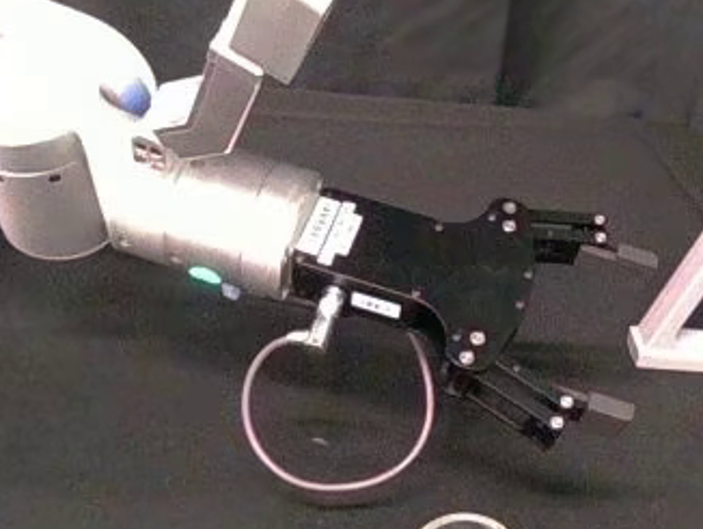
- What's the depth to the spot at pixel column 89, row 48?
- 374 millimeters
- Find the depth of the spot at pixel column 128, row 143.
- 343 millimeters
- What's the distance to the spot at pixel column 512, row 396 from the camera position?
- 332 millimeters
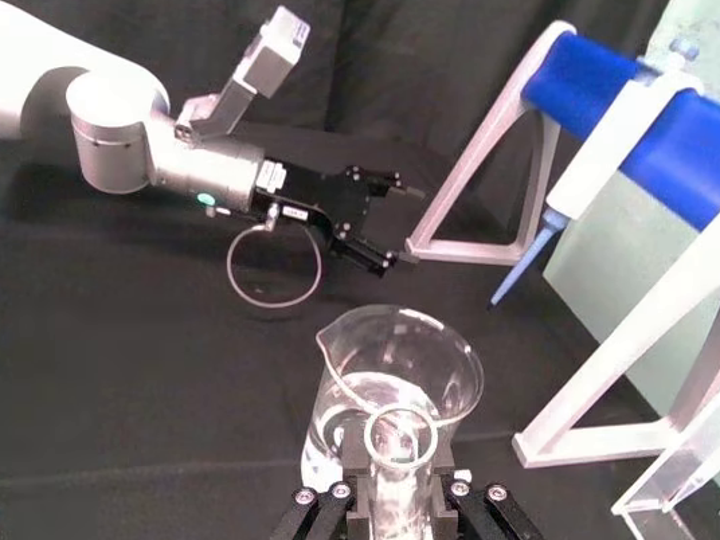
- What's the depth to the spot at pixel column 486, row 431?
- 440 millimeters
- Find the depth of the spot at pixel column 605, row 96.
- 430 millimeters
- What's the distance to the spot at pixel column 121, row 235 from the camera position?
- 530 millimeters
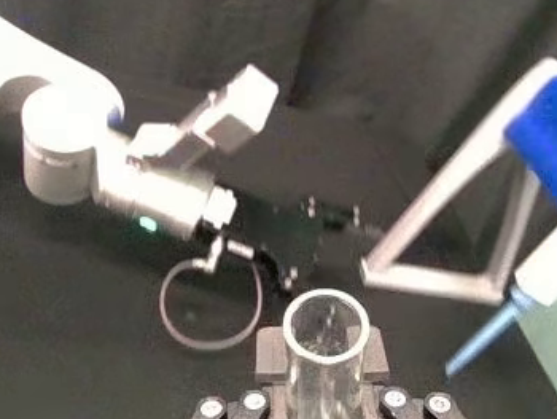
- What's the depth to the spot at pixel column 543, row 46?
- 876 millimeters
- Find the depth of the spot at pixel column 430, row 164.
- 991 millimeters
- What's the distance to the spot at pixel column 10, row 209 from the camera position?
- 593 millimeters
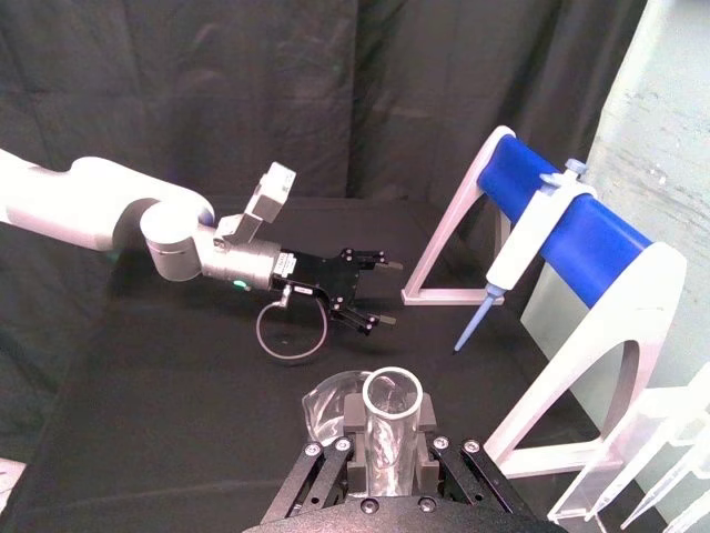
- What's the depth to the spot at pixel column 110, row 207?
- 480 millimeters
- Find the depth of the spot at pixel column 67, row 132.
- 808 millimeters
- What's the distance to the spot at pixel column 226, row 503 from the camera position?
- 399 millimeters
